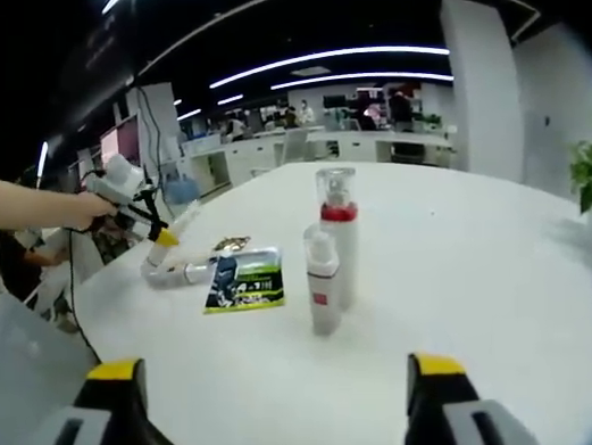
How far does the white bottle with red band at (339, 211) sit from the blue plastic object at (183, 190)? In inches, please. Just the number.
145.3
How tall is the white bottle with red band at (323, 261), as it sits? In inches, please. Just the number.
4.5
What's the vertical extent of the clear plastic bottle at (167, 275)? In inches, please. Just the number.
1.2
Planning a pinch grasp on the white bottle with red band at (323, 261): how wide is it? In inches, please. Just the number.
1.1
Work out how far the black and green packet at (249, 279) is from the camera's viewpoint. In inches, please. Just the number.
14.5
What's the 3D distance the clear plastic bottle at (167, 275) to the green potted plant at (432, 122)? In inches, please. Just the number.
218.5
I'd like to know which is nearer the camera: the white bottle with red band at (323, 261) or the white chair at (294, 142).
white bottle with red band
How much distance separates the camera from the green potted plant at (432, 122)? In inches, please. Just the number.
144.8
